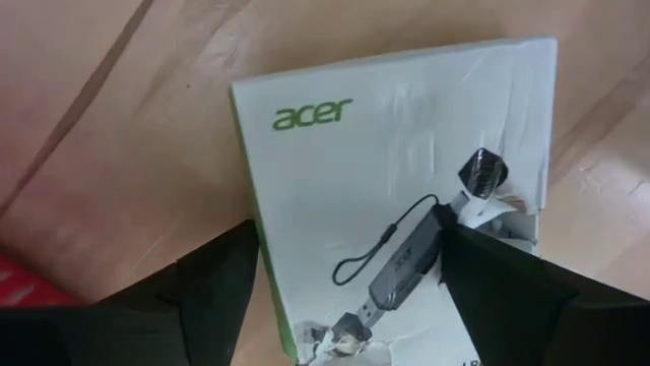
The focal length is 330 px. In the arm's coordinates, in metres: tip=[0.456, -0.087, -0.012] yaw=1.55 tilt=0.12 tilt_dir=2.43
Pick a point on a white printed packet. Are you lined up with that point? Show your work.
White printed packet: pixel (395, 153)
Spot straight below the gripper: (355, 238)
Gap right in the picture ≈ 0.006 m
Gap up in the picture ≈ 0.031 m
Picture right, in the arm's axes = (cos(yaw), sin(yaw)) = (cos(1.55), sin(1.55)) = (0.021, 1.000)
Picture up, in the arm's axes = (-sin(yaw), cos(yaw)) = (-1.000, 0.021)
Move = gap right × picture right + gap up × picture up = 0.006 × (0.021, 1.000) + 0.031 × (-1.000, 0.021) = (-0.031, 0.007) m
Goal = tip + move = (0.456, -0.087) + (-0.031, 0.007) = (0.425, -0.080) m
Distance to move = √((-0.031)² + 0.007²) = 0.032 m
Lined up (within 0.02 m)? 0.032 ≥ 0.02, so no
